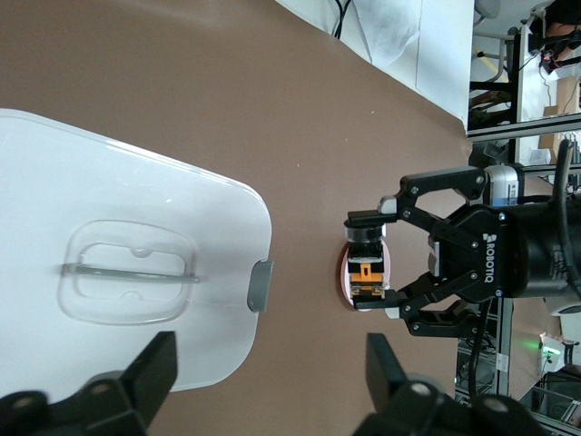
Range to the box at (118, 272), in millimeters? Maybe 319 millimeters.
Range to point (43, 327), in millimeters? Maybe 283 millimeters.
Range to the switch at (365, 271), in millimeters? Maybe 259 millimeters.
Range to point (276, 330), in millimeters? Maybe 651 millimeters.
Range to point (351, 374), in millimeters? Maybe 815 millimeters.
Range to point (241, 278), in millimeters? Maybe 413 millimeters.
